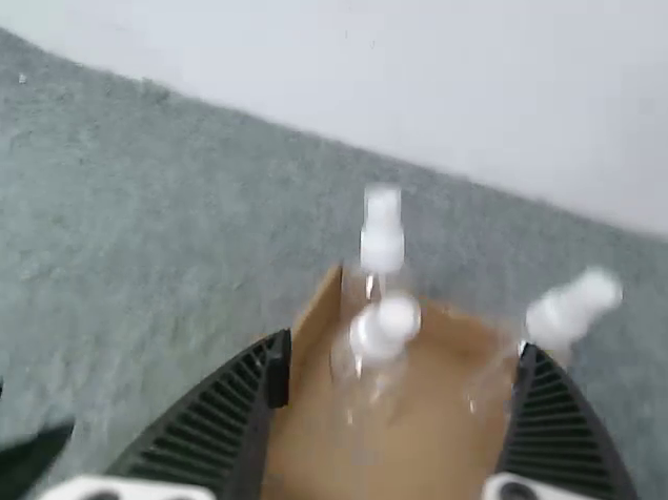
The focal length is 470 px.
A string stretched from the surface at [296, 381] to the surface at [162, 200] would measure 21.1 centimetres.
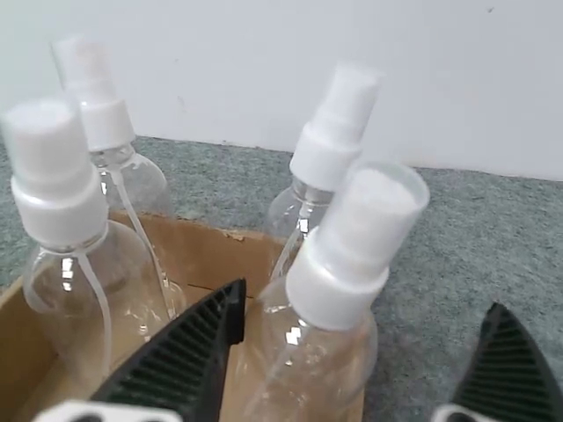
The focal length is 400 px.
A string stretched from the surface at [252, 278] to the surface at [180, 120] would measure 21.4 centimetres.
